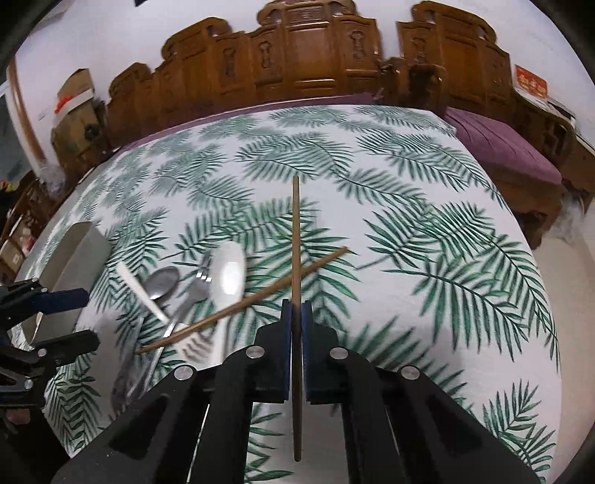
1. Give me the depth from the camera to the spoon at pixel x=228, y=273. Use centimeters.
~18.5 cm
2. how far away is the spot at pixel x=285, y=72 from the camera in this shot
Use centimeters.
~93.6 cm
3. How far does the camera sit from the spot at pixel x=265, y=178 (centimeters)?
~29.9 cm
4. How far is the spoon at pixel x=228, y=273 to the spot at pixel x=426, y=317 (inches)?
~6.4 in
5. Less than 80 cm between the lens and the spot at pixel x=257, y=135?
yes
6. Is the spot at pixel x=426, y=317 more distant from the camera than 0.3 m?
no
